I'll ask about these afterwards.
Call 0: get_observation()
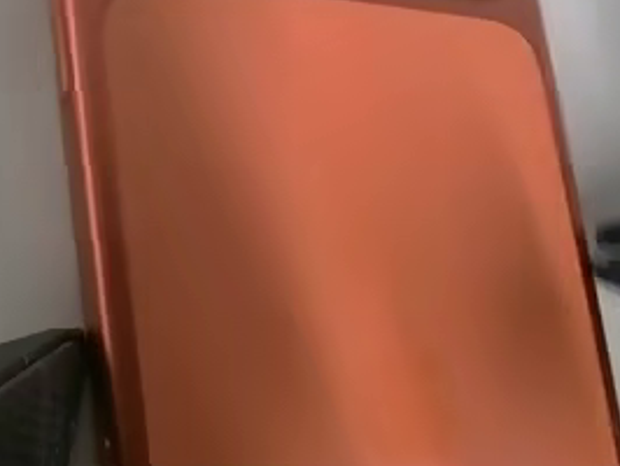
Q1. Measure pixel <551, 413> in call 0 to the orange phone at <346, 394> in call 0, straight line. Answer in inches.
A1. Around 1.2 inches.

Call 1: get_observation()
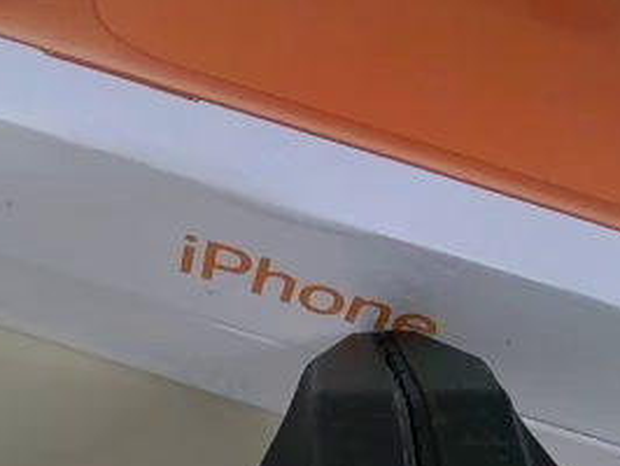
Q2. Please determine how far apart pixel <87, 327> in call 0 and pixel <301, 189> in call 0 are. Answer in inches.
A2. Straight line: 1.1 inches.

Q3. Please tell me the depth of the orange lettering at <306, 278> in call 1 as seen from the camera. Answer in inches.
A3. Close to 3.7 inches.

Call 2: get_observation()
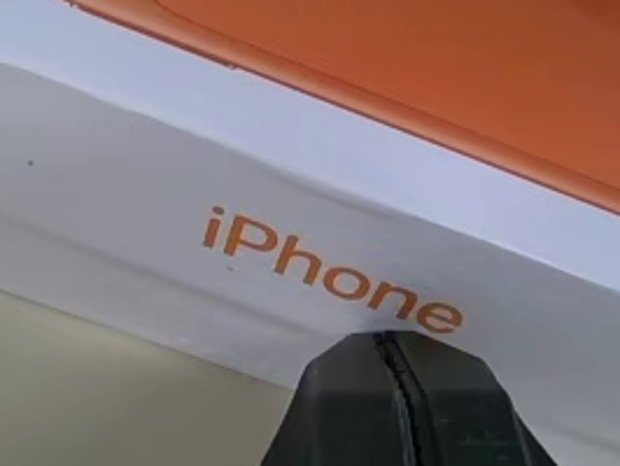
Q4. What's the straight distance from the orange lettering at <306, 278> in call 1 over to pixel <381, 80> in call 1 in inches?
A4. My estimate is 0.9 inches.

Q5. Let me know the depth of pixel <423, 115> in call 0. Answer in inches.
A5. Somewhere near 4.5 inches.

